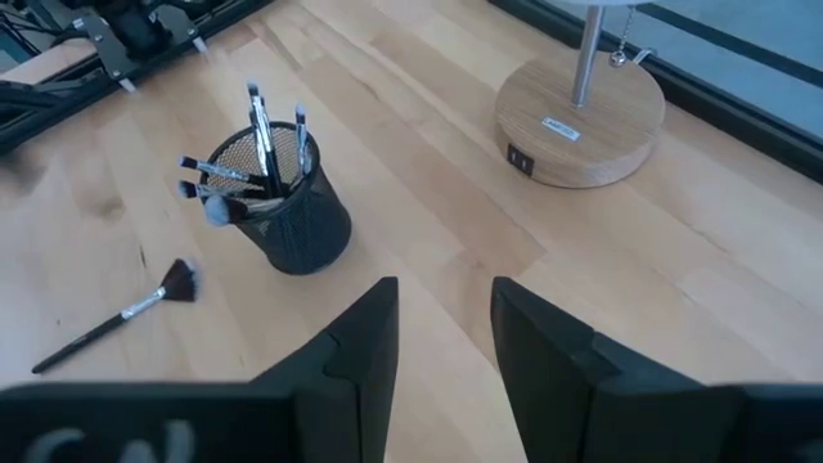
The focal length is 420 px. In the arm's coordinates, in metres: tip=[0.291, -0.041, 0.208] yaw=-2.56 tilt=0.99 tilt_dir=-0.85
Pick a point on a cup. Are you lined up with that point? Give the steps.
Cup: at (289, 214)
Where the gripper would land, going straight down: (492, 437)
Offset right in the picture ~ -0.121 m
Offset up in the picture ~ 0.131 m
Picture right, in the arm's axes = (cos(yaw), sin(yaw)) = (cos(-2.56), sin(-2.56)) = (-0.836, -0.549)
Picture up, in the arm's axes = (-sin(yaw), cos(yaw)) = (0.549, -0.836)
Move = offset right * picture right + offset up * picture up = -0.121 * (-0.836, -0.549) + 0.131 * (0.549, -0.836) = (0.173, -0.043) m
Goal = tip + move = (0.291, -0.041) + (0.173, -0.043) = (0.464, -0.084) m
Length of the move = sqrt(0.173**2 + (-0.043)**2) = 0.178 m
Lined up (within 0.02 m)? 0.178 >= 0.02, so no
